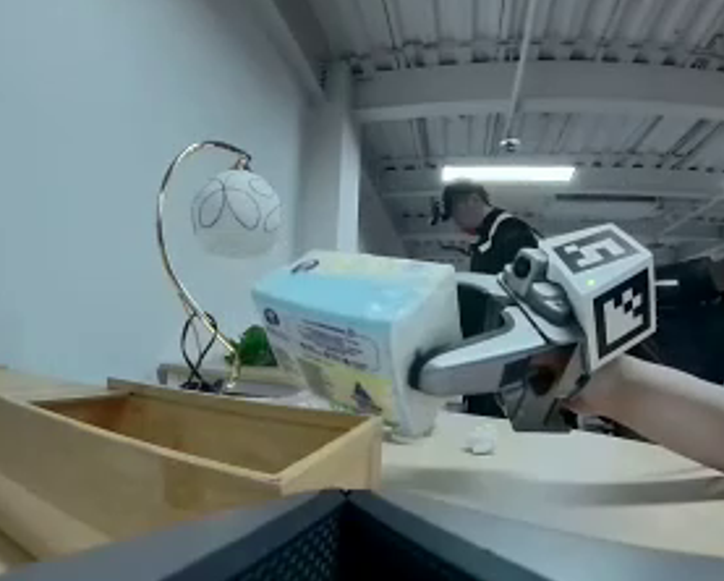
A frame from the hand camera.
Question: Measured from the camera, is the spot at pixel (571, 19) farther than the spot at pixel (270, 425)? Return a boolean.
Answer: true

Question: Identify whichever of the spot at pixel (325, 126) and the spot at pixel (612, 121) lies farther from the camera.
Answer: the spot at pixel (612, 121)

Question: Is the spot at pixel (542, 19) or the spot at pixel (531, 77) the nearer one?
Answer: the spot at pixel (542, 19)

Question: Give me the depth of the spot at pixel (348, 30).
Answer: 2.58 m

